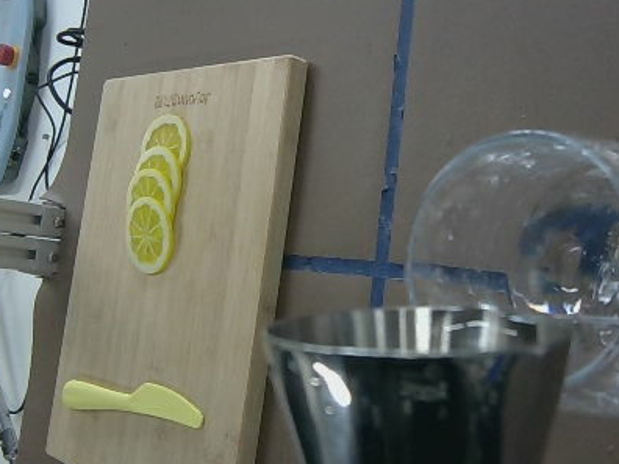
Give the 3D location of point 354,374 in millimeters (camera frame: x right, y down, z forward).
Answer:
(10, 31, 160)

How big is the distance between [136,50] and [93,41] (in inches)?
3.21

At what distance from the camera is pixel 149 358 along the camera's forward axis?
1.848ft

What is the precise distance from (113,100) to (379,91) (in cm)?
28.9

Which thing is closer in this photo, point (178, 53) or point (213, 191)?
point (213, 191)

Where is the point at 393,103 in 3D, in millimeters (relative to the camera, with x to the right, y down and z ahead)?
(53, -81, 455)

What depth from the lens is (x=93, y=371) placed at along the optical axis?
24.02 inches

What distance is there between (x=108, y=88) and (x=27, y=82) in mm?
404

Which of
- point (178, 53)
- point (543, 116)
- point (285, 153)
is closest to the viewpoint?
point (543, 116)

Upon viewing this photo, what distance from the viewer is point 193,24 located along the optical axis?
2.008 ft

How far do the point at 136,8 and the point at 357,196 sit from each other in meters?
0.339

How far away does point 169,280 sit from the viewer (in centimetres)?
55.8

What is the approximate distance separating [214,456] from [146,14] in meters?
0.394

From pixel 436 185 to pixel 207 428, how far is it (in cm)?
36.1

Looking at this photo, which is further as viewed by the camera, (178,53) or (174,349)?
(178,53)

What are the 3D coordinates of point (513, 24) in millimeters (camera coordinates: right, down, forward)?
(116, -118, 402)

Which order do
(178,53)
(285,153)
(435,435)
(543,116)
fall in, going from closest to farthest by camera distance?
(435,435)
(543,116)
(285,153)
(178,53)

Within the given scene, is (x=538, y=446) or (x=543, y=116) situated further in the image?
(x=543, y=116)

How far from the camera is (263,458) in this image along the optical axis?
491 millimetres

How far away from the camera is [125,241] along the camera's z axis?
606 mm

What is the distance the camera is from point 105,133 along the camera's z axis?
65.1 centimetres

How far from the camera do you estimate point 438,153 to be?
1.397ft

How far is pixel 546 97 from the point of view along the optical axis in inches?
15.07
